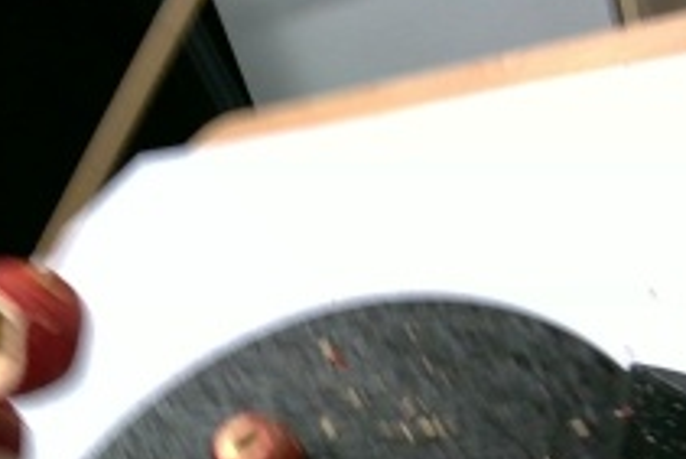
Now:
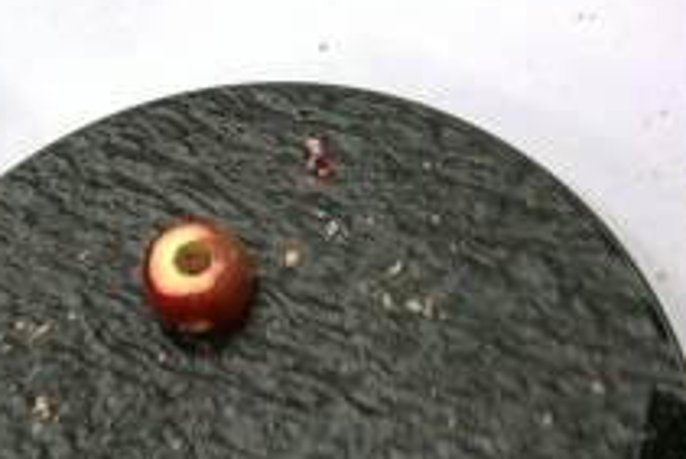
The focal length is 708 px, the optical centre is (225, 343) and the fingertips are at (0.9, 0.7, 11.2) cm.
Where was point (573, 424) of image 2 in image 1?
out of view
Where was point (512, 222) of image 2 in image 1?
[482, 345]
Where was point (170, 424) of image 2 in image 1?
out of view
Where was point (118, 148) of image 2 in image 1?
[187, 397]
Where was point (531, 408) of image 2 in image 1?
out of view
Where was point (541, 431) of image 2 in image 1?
out of view
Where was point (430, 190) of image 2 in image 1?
[419, 348]
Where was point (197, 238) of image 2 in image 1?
[245, 423]
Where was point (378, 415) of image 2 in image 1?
out of view
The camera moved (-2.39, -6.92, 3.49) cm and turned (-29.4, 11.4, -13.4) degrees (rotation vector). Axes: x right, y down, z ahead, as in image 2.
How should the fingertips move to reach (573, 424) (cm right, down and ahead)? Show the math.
In image 1: out of view, so can't triangulate
Depth: about 15.5 cm
Right of the camera = (x - centre x) * depth / focal length = (573 - 225) * 15.5 / 708 = 7.6 cm
Down from the camera = (y - centre y) * depth / focal length = (424 - 343) * 15.5 / 708 = 1.8 cm
From the fingertips = (right, down, depth) - fingertips = (7.6, 1.8, 15.5) - (0.9, 0.7, 11.2) = (6.7, 1.1, 4.3) cm
If I closed now, would that point be between the fingertips? no
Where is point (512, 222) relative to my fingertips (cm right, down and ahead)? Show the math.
In image 1: (482, 345)
Lens distortion: small
Corrected for the turn = (482, 345) rotated by (29.4, -11.4, 13.4) degrees = (387, 12)
Disparity in y = 12 - 222 = -210 px
Pixels from centre = 12 - 343 = -331 px
Depth = (focal length * move down - pixels from centre * move ahead) / disparity = (708 * (-6.92) - (-331) * 3.49) / (-210) = (-4899.36 - (-1155.19)) / (-210) = -3744.17 / (-210) = 17.8 cm
Right of the camera = (x - centre x) * depth / focal length = (512 - 225) * 17.8 / 708 = 7.2 cm
Down from the camera = (y - centre y) * depth / focal length = (222 - 343) * 17.8 / 708 = -3.0 cm
From the fingertips = (right, down, depth) - fingertips = (7.2, -3.0, 17.8) - (0.9, 0.7, 11.2) = (6.3, -3.7, 6.6) cm
If I closed now, would that point be between the fingertips? no
